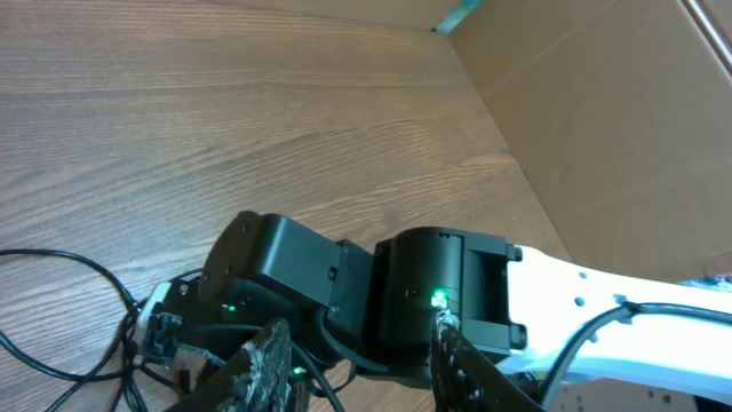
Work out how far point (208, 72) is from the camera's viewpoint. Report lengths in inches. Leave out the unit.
21.3
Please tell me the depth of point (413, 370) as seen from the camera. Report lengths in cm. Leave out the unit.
18.6
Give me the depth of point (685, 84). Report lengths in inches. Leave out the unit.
28.7
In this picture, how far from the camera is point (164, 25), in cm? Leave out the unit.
52.8
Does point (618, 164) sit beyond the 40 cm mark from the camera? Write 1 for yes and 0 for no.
1
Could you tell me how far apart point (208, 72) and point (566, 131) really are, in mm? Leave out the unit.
800
